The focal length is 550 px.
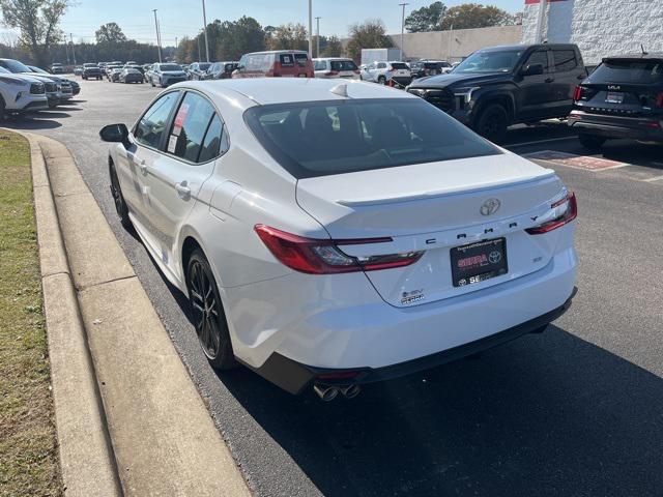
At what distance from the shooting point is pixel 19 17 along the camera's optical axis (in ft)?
236

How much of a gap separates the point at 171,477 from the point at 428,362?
4.23 feet

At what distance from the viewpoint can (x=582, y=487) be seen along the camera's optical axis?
2.45 m

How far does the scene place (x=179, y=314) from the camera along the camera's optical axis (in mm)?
4113

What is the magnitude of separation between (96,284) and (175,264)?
1281 mm

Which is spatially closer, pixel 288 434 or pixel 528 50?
pixel 288 434

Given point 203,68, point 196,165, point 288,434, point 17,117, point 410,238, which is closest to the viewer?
point 410,238

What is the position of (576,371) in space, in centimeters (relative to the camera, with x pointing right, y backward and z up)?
(148, -331, -74)

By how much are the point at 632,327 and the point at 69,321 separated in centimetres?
384

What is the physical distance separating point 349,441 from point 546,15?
22.9 metres

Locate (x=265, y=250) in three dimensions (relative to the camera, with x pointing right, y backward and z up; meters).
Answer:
(-0.30, -2.49, -0.01)

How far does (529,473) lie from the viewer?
2527mm

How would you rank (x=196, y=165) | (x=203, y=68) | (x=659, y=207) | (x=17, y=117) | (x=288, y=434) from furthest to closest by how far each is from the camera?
(x=203, y=68) → (x=17, y=117) → (x=659, y=207) → (x=196, y=165) → (x=288, y=434)

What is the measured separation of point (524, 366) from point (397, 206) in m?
1.64

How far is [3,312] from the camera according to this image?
3.82m

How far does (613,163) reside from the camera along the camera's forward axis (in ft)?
31.5

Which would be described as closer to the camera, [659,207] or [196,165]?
[196,165]

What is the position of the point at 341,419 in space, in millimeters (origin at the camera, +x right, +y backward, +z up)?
(52, -2930, -913)

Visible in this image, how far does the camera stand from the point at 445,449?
2689 mm

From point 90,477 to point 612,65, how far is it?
10127 mm

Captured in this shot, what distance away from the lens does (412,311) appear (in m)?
2.42

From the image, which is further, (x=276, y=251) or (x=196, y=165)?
(x=196, y=165)

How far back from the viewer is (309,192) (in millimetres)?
2525
